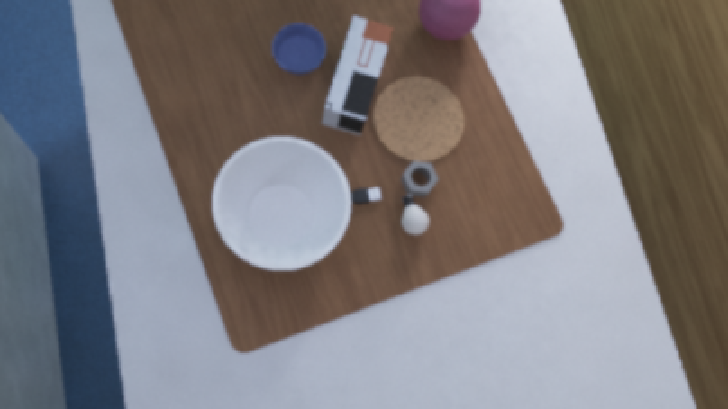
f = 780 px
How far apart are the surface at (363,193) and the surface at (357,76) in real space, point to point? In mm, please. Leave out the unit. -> 121
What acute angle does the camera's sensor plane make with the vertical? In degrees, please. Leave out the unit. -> 72
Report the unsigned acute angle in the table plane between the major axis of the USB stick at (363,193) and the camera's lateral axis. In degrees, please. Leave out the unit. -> 9
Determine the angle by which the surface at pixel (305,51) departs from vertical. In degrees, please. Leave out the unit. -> 89
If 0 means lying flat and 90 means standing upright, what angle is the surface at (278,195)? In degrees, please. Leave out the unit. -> 0
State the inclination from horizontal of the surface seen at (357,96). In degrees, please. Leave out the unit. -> 0
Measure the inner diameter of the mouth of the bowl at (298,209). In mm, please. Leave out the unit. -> 125
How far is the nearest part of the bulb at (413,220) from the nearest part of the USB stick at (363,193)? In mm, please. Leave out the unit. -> 21
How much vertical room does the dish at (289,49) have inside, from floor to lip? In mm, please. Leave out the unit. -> 17
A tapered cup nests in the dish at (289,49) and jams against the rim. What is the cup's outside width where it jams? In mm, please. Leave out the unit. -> 55
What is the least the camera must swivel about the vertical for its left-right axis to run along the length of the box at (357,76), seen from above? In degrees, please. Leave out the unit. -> 75
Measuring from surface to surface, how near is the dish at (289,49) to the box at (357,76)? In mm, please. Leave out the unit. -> 18
